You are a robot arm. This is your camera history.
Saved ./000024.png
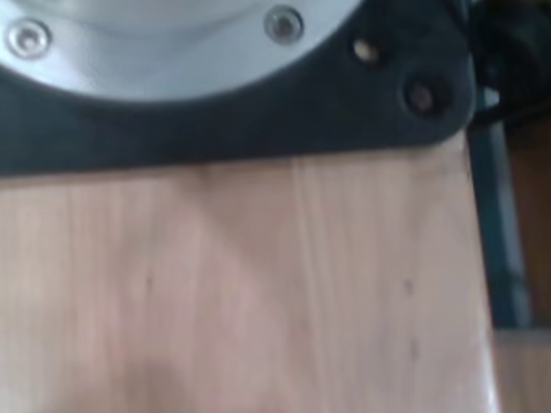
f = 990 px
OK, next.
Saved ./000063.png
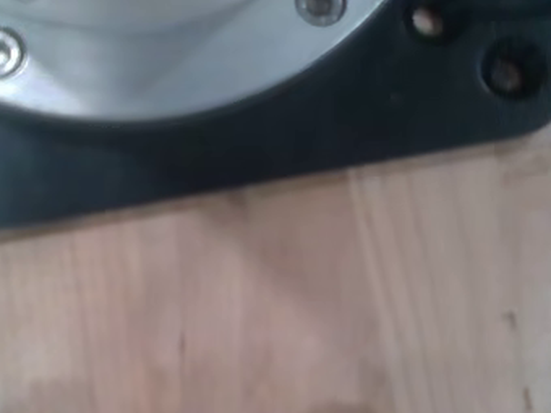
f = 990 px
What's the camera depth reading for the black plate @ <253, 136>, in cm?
~16.1 cm

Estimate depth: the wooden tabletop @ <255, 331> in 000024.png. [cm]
~22.5 cm

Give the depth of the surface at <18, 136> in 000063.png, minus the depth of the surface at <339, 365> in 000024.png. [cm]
-6.5 cm

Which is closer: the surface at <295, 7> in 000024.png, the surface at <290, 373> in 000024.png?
the surface at <295, 7> in 000024.png

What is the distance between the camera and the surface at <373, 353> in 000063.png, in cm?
~17.9 cm

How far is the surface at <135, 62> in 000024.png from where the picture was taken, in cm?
~19.3 cm

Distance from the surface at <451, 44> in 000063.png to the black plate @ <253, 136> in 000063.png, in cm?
~4.6 cm

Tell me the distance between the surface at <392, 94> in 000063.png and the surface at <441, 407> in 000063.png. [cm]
~5.7 cm

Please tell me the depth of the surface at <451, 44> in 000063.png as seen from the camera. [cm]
~18.2 cm

